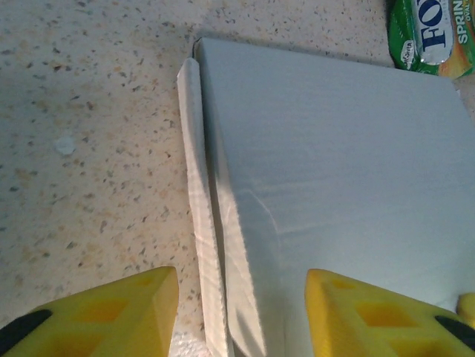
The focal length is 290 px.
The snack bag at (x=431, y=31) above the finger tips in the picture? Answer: yes
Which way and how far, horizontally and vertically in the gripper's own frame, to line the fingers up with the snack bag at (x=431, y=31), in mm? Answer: 157 millimetres right, 73 millimetres up
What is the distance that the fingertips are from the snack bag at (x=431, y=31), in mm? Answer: 267 millimetres
